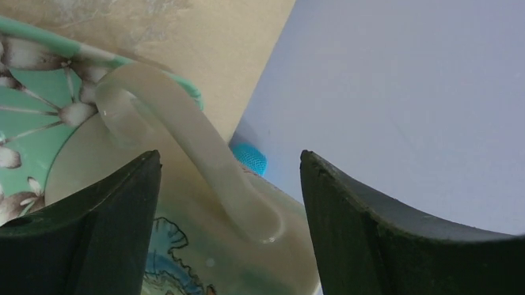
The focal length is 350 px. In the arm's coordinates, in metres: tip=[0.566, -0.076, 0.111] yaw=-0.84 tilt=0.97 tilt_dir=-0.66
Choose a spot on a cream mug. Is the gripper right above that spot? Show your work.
Cream mug: at (230, 253)
Spot straight below the gripper: (228, 176)
Offset right in the image ~ -0.019 m
Offset up in the image ~ -0.020 m
Image right, in the arm's axes = (cos(yaw), sin(yaw)) = (cos(-0.84), sin(-0.84)) = (0.667, -0.745)
Image up, in the arm's axes = (-sin(yaw), cos(yaw)) = (0.745, 0.667)
Move = offset right * image right + offset up * image up = -0.019 * (0.667, -0.745) + (-0.020) * (0.745, 0.667) = (-0.028, 0.001) m
Target = tip + move = (0.566, -0.076) + (-0.028, 0.001) = (0.538, -0.075) m
Distance to move = sqrt((-0.028)**2 + 0.001**2) = 0.028 m
Lined up (within 0.02 m)? 0.028 >= 0.02, so no
